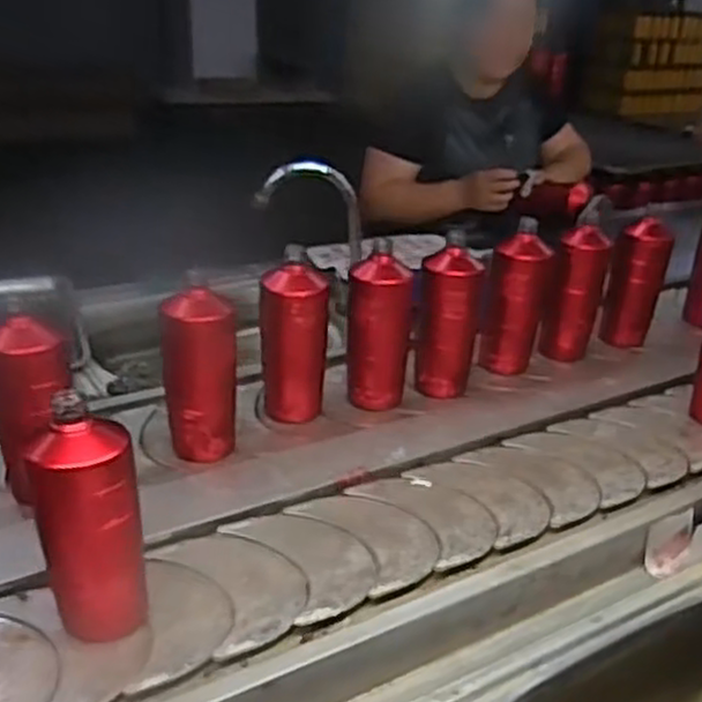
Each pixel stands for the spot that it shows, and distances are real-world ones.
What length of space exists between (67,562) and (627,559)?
572 mm

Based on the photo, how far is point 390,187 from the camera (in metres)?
2.002

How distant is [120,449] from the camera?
651mm

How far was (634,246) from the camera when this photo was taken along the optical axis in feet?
4.226

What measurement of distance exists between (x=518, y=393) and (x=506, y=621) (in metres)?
0.429

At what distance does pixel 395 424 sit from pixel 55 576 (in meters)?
0.492

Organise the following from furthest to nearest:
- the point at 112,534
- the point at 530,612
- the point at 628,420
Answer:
1. the point at 628,420
2. the point at 530,612
3. the point at 112,534

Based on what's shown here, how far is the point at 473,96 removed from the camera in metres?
1.974

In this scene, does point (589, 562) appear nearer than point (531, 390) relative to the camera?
Yes

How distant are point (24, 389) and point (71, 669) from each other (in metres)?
0.298

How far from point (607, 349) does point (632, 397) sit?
18.4cm

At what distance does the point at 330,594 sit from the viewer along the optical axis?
749 mm

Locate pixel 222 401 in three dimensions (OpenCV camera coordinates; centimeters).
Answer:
(-14.6, 6.1, 96.1)

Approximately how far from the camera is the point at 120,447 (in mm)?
652

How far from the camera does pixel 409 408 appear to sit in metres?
1.108

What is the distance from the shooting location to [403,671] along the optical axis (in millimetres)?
739

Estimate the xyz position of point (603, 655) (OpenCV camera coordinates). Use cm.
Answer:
(24.1, 29.0, 75.5)

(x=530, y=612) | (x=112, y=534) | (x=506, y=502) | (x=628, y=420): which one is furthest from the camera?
(x=628, y=420)

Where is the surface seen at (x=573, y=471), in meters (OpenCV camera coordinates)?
(0.266, 0.145, 0.978)

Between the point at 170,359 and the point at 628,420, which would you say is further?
the point at 628,420

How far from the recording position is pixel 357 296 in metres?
1.074

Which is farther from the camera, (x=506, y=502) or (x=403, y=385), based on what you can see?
(x=403, y=385)

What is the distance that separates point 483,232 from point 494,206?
6.5cm
